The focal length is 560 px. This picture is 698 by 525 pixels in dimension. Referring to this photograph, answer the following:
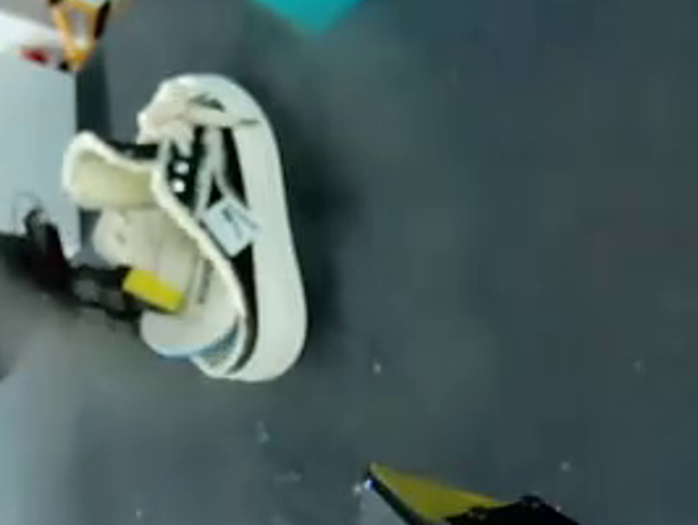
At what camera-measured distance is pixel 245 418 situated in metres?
0.386

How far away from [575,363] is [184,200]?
0.250 metres

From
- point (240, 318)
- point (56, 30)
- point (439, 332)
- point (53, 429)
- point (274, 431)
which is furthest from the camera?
point (56, 30)

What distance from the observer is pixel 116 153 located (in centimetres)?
33.5

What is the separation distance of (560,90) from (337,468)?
258 mm

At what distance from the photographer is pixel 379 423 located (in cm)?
32.2

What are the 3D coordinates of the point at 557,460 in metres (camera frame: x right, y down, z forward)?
(0.112, 0.094, 0.256)

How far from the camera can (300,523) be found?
1.109 feet

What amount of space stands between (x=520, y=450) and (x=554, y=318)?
0.067 m

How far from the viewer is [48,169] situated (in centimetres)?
59.4

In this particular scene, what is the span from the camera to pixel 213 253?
1.108ft

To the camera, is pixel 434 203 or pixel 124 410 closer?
pixel 434 203

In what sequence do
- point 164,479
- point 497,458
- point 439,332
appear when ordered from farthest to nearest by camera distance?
point 164,479, point 439,332, point 497,458

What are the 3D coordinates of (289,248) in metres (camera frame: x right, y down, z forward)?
(-0.041, -0.010, 0.384)

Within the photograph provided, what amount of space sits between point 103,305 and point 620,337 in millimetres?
328

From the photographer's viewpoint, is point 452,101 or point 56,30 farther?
point 56,30

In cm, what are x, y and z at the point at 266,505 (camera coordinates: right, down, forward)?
(-4.9, 16.8, 35.8)

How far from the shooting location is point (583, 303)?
10.46 inches

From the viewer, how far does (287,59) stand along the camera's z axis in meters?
0.427

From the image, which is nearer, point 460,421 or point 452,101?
point 460,421

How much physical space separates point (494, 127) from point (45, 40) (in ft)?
7.707

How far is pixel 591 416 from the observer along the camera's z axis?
9.90 inches

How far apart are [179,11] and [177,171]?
29.8cm
